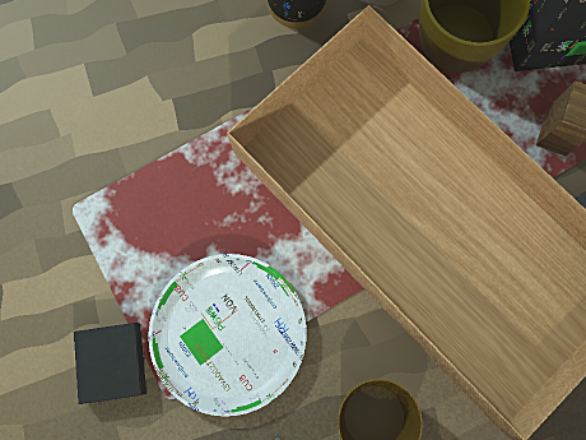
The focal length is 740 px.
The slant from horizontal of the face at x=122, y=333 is 0 degrees.
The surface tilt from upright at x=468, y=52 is 3 degrees.
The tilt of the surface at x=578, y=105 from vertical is 90 degrees.
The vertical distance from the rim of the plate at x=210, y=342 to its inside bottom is 1.4 cm.
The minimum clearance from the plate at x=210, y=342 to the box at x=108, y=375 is 1.0 cm.
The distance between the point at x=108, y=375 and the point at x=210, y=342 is 9.8 cm.
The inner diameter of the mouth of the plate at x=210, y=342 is 14.3 cm.
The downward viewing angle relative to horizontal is 80 degrees.
